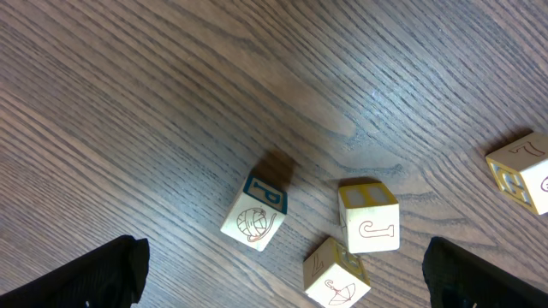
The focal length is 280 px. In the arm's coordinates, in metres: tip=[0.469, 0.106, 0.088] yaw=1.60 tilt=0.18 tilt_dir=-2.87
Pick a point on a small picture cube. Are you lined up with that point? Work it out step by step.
Small picture cube: at (258, 212)
Spot straight below the gripper: (279, 166)
Gap right in the picture: about -0.012 m
Gap up in the picture: about -0.019 m
Picture right, in the arm's axes = (cos(yaw), sin(yaw)) = (cos(1.60), sin(1.60)) = (-0.029, 1.000)
Picture up, in the arm's axes = (-sin(yaw), cos(yaw)) = (-1.000, -0.029)
Move = gap right * picture right + gap up * picture up = -0.012 * (-0.029, 1.000) + (-0.019) * (-1.000, -0.029) = (0.019, -0.011) m
New position = tip + move = (0.469, 0.106) + (0.019, -0.011) = (0.488, 0.095) m
Length of the move = sqrt(0.019^2 + (-0.011)^2) = 0.022 m
Lined up (within 0.02 m)? 0.022 >= 0.02, so no
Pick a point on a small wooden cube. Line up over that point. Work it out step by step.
Small wooden cube: at (368, 202)
Spot straight below the gripper: (279, 166)
Gap right in the picture: about 0.053 m
Gap up in the picture: about -0.013 m
Picture right, in the arm's axes = (cos(yaw), sin(yaw)) = (cos(1.60), sin(1.60)) = (-0.029, 1.000)
Picture up, in the arm's axes = (-sin(yaw), cos(yaw)) = (-1.000, -0.029)
Move = gap right * picture right + gap up * picture up = 0.053 * (-0.029, 1.000) + (-0.013) * (-1.000, -0.029) = (0.011, 0.053) m
New position = tip + move = (0.469, 0.106) + (0.011, 0.053) = (0.480, 0.159) m
Length of the move = sqrt(0.011^2 + 0.053^2) = 0.054 m
Already lined up (within 0.02 m)? 0.054 >= 0.02, so no
